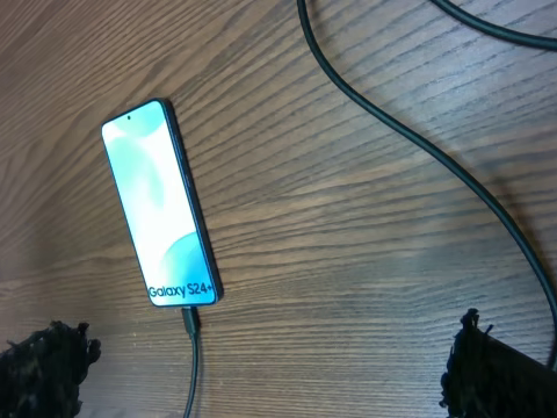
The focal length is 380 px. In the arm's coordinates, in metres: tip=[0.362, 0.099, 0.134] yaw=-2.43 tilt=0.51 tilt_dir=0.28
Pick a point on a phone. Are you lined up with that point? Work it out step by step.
Phone: at (144, 149)
Going straight down, the gripper lands at: (383, 218)
Gap right in the picture ≈ -0.178 m
Gap up in the picture ≈ 0.034 m
Picture right, in the arm's axes = (cos(yaw), sin(yaw)) = (cos(-2.43), sin(-2.43)) = (-0.757, -0.653)
Picture up, in the arm's axes = (-sin(yaw), cos(yaw)) = (0.653, -0.757)
Move = gap right × picture right + gap up × picture up = -0.178 × (-0.757, -0.653) + 0.034 × (0.653, -0.757) = (0.157, 0.090) m
New position = tip + move = (0.362, 0.099) + (0.157, 0.090) = (0.519, 0.189) m
Distance to move = √(0.157² + 0.090²) = 0.181 m
Lined up (within 0.02 m)? 0.181 ≥ 0.02, so no
